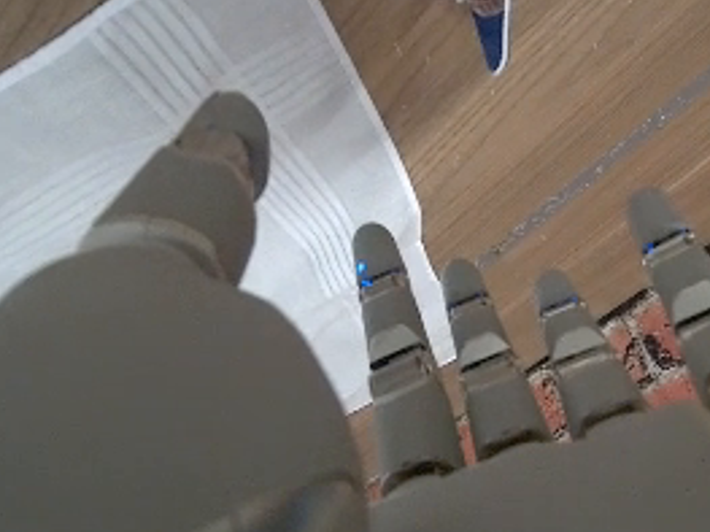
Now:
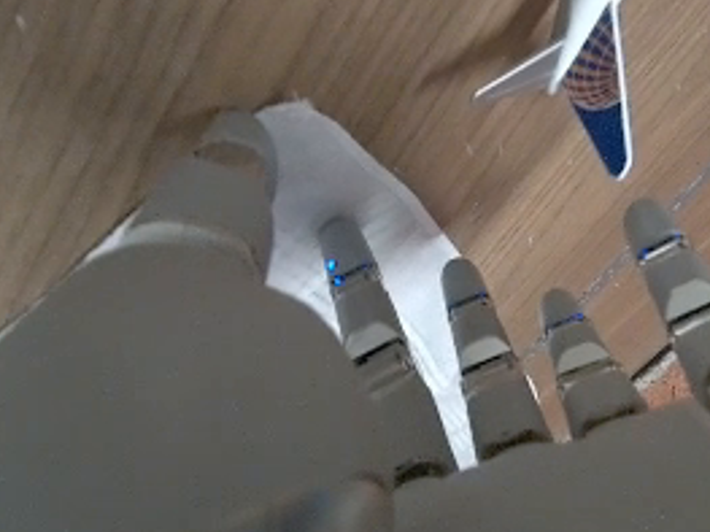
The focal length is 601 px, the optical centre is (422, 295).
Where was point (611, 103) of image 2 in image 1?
[497, 11]
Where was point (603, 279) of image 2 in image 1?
[529, 225]
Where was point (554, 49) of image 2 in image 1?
out of view
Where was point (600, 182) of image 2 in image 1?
[521, 121]
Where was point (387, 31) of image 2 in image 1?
out of view
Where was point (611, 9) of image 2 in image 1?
out of view
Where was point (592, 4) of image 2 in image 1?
out of view
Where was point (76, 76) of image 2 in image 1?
out of view
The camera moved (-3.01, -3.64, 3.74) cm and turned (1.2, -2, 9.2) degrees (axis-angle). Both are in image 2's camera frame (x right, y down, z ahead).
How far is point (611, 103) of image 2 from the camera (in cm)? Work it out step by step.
Match in image 1: (497, 11)
Lens distortion: small, but non-square pixels can throw off triangulation
Estimated depth: about 15.0 cm
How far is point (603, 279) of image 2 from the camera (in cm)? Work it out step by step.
Match in image 1: (529, 225)
Lens distortion: small
Corrected for the turn = (529, 225) rotated by (-1.2, 2, -9.2) degrees = (539, 219)
Disparity in x = 539 - 603 = -64 px
Pixels from centre = 539 - 422 = 117 px
Depth = (focal length * move right - pixels from centre * move ahead) / disparity = (601 * (-3.01) - 117 * 3.74) / (-64) = (-1809.01 - 437.58) / (-64) = -2246.59 / (-64) = 35.1 cm
